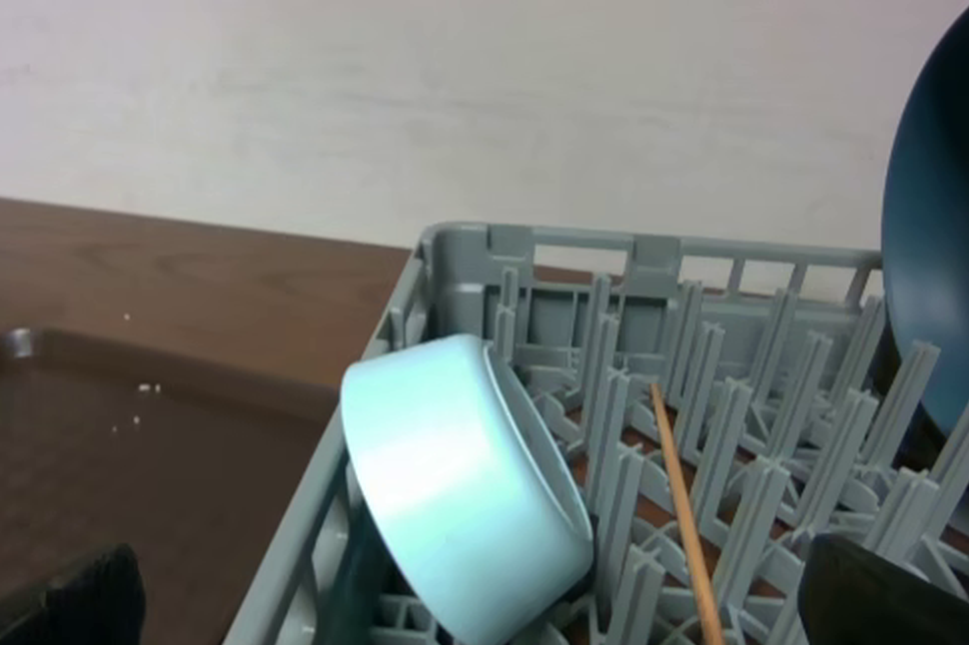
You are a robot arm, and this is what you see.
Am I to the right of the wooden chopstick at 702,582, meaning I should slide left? No
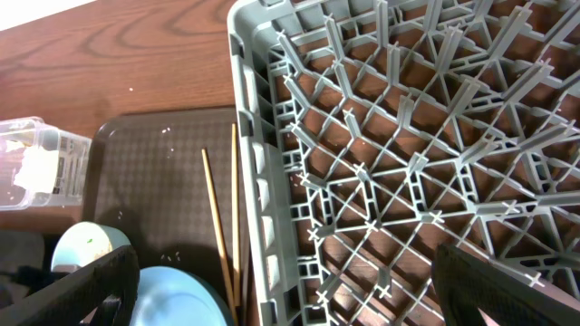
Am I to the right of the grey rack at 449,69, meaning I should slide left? No
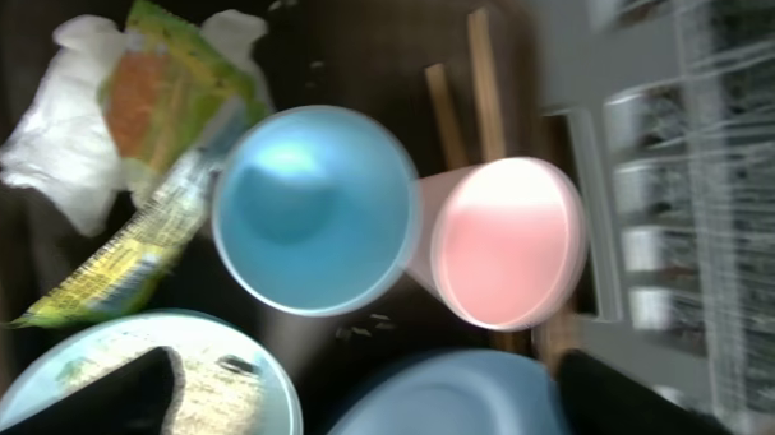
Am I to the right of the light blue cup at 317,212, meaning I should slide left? Yes
